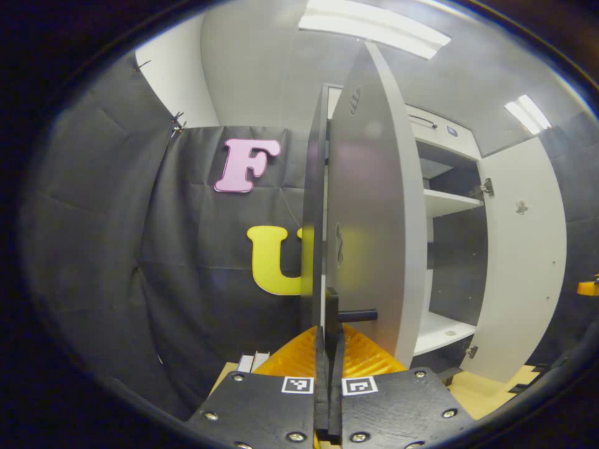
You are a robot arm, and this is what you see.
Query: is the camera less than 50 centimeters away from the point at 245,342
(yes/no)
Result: no
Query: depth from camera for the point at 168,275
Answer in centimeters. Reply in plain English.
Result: The point at 168,275 is at a depth of 63.2 centimeters.
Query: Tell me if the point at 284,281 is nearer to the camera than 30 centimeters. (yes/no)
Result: no
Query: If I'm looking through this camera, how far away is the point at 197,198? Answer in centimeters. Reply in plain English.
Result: The point at 197,198 is at a depth of 69.7 centimeters.
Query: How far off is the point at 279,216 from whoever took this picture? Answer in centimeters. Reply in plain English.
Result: Measured from the camera, the point at 279,216 is 71.1 centimeters away.
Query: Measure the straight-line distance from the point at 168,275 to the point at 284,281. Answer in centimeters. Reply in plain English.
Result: The distance separating the point at 168,275 and the point at 284,281 is roughly 46.2 centimeters.
